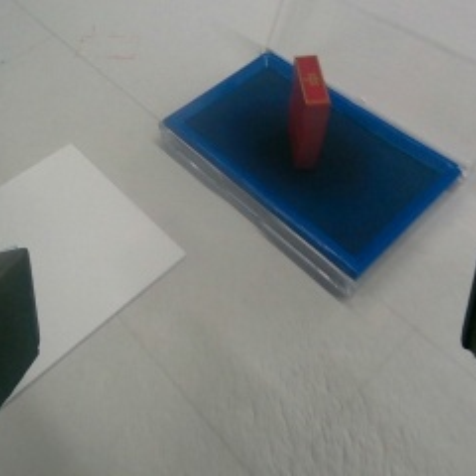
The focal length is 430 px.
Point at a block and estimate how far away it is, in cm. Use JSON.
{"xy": [308, 110], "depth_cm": 18.2}
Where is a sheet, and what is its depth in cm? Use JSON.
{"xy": [82, 235], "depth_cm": 22.2}
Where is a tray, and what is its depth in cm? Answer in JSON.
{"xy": [385, 199], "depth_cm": 20.3}
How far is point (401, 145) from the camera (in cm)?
21.9
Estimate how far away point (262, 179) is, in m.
0.213
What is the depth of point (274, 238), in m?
0.213
